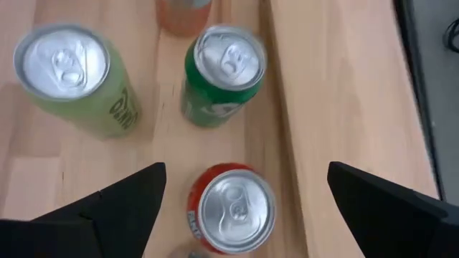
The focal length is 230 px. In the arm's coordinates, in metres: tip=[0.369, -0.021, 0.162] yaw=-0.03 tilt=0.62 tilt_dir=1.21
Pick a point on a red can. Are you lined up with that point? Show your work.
Red can: pixel (232, 211)
Spot straight below the gripper: (227, 173)
Error right in the picture ≈ 0.004 m
Error up in the picture ≈ -0.024 m
Picture right, in the arm's axes = (cos(yaw), sin(yaw)) = (cos(-0.03), sin(-0.03)) = (1.000, -0.030)
Picture up, in the arm's axes = (-sin(yaw), cos(yaw)) = (0.030, 1.000)
Move = error right × picture right + error up × picture up = 0.004 × (1.000, -0.030) + (-0.024) × (0.030, 1.000) = (0.003, -0.024) m
Target = tip + move = (0.369, -0.021) + (0.003, -0.024) = (0.372, -0.045) m
Length of the move = √(0.003² + (-0.024)²) = 0.024 m
Lined up (within 0.02 m)? 0.024 ≥ 0.02, so no
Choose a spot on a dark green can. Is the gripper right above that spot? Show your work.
Dark green can: pixel (226, 68)
Spot straight below the gripper: (227, 173)
Error right in the picture ≈ -0.002 m
Error up in the picture ≈ 0.076 m
Picture right, in the arm's axes = (cos(yaw), sin(yaw)) = (cos(-0.03), sin(-0.03)) = (1.000, -0.030)
Picture up, in the arm's axes = (-sin(yaw), cos(yaw)) = (0.030, 1.000)
Move = error right × picture right + error up × picture up = -0.002 × (1.000, -0.030) + 0.076 × (0.030, 1.000) = (0.000, 0.076) m
Target = tip + move = (0.369, -0.021) + (0.000, 0.076) = (0.369, 0.055) m
Length of the move = √(0.000² + 0.076²) = 0.076 m
Lined up (within 0.02 m)? 0.076 ≥ 0.02, so no
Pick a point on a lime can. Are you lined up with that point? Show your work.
Lime can: pixel (67, 72)
Spot straight below the gripper: (227, 173)
Error right in the picture ≈ -0.105 m
Error up in the picture ≈ 0.062 m
Picture right, in the arm's axes = (cos(yaw), sin(yaw)) = (cos(-0.03), sin(-0.03)) = (1.000, -0.030)
Picture up, in the arm's axes = (-sin(yaw), cos(yaw)) = (0.030, 1.000)
Move = error right × picture right + error up × picture up = -0.105 × (1.000, -0.030) + 0.062 × (0.030, 1.000) = (-0.103, 0.065) m
Target = tip + move = (0.369, -0.021) + (-0.103, 0.065) = (0.266, 0.044) m
Length of the move = √((-0.103)² + 0.065²) = 0.122 m
Lined up (within 0.02 m)? 0.122 ≥ 0.02, so no
